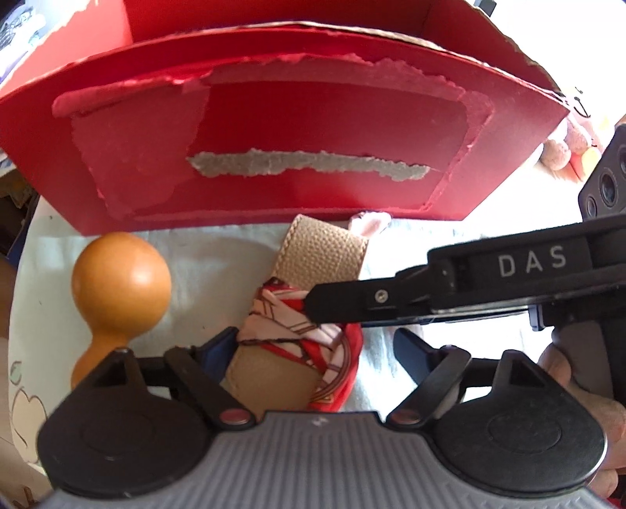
the torn red cardboard box located at [274, 156]–the wooden gourd located at [119, 282] distance (cm): 9.2
extra camera distance pixel [304, 358] compared to pixel [331, 112] (cm): 2.4
range to the torn red cardboard box located at [274, 156] (cm): 12.5
true distance pixel [112, 130] to pixel [304, 358] (cm): 13.1
estimated depth of the wooden gourd located at [119, 282] (cm): 11.0
pixel [420, 45] depth (from camera) (cm): 7.6
